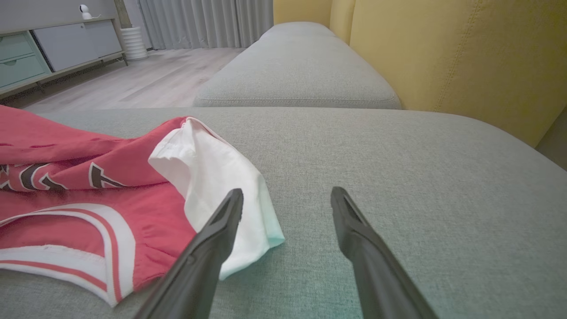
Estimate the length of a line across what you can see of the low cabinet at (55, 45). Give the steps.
Actual size ≈ 37.3 cm
Opposite edges: (50, 25), (62, 73)
Size in pixels = √((62 - 50)² + (73 - 25)²) = 49 px
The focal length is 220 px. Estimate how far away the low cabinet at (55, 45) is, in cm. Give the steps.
Depth = focal length · actual size / size in pixels = 220 · 37.3 / 49 = 167.5 cm
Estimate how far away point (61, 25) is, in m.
1.717
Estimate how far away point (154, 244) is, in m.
0.150
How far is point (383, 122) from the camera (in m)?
0.317
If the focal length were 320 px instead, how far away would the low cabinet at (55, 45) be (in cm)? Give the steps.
Depth = focal length · actual size / size in pixels = 320 · 37.3 / 49 = 243.6 cm
